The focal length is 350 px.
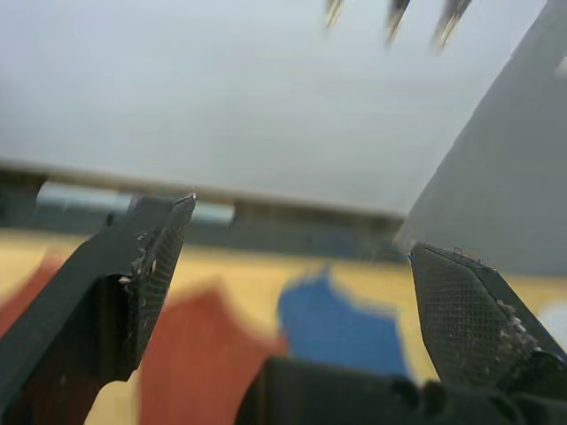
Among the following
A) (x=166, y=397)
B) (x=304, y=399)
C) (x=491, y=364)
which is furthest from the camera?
(x=166, y=397)

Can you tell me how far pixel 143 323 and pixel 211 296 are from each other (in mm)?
224

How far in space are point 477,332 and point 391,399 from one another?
1.39 inches

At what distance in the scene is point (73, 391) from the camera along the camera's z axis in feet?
0.221

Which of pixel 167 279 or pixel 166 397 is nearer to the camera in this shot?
pixel 167 279

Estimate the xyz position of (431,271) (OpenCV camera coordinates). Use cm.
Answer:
(4.0, 1.6, 9.4)

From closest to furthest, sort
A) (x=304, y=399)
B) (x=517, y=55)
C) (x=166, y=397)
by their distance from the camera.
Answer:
(x=304, y=399), (x=166, y=397), (x=517, y=55)

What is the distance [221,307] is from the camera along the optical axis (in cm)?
27.7

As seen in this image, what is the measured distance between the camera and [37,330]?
0.063 meters

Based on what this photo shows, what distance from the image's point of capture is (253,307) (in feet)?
0.920

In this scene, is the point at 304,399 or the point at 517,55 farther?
the point at 517,55

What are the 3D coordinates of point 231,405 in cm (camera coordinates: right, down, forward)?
(-3.2, 12.2, 21.8)

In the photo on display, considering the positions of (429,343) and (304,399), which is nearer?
(304,399)

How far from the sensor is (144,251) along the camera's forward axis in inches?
2.56

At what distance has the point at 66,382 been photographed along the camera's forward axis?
66mm

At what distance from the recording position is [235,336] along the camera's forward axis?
25.8 cm

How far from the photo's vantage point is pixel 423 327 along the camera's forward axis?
93mm

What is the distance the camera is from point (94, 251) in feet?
0.215

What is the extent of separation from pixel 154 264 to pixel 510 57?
1141mm

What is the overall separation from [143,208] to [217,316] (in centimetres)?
20.8

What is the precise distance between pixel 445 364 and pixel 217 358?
0.194 metres

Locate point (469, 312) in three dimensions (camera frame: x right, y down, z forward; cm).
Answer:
(4.1, 2.2, 7.6)

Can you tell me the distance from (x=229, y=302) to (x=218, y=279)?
0.99 inches
